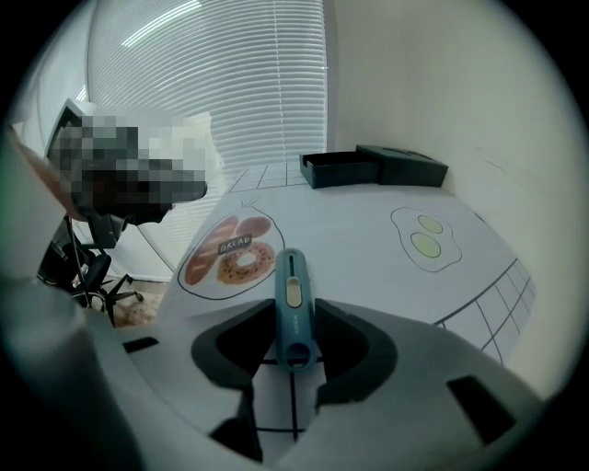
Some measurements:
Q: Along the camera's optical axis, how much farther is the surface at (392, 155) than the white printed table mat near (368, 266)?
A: 4.5 in
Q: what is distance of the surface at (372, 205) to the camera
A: 8.5 in
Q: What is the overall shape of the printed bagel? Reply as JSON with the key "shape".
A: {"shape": "ring"}
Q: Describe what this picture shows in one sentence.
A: A gripper's dark jaws are around a teal cutter-like tool over a white mat printed with bread and eggs, with a dark open box at the back and window blinds behind.
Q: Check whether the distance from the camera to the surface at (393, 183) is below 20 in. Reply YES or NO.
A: YES
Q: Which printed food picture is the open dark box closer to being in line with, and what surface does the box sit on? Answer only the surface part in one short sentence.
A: The open dark box sits on the white printed mat.
